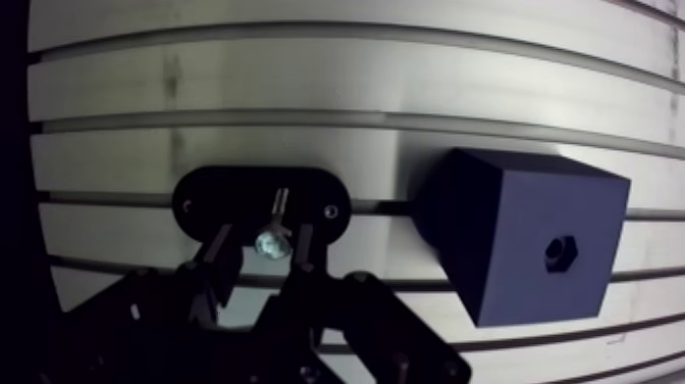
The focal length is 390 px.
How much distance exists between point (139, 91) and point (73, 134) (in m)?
0.059

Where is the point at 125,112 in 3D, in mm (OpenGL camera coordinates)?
(-130, 55, -209)

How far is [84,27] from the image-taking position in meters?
0.193

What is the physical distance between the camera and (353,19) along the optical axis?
0.645ft

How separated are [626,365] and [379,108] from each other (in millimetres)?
318

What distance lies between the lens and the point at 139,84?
0.672ft

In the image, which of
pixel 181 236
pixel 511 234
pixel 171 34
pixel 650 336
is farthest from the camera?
pixel 650 336

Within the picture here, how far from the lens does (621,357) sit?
0.261 meters

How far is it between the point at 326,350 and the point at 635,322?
266 millimetres

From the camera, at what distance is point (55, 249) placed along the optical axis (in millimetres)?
234

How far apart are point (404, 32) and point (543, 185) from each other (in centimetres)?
11.6

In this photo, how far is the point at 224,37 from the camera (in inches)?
8.04

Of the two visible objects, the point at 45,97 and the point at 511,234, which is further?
the point at 45,97

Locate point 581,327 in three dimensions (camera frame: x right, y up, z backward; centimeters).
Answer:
(19.0, -9.7, -25.1)

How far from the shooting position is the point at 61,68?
200 millimetres

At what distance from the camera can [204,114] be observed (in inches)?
8.52

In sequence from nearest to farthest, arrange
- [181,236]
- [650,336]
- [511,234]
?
[511,234], [181,236], [650,336]

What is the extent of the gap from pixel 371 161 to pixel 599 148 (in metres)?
0.155

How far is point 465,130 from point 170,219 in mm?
186

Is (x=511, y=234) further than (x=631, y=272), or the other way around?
(x=631, y=272)

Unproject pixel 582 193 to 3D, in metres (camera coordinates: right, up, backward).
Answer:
(0.109, 0.004, -0.150)

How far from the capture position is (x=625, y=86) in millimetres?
202
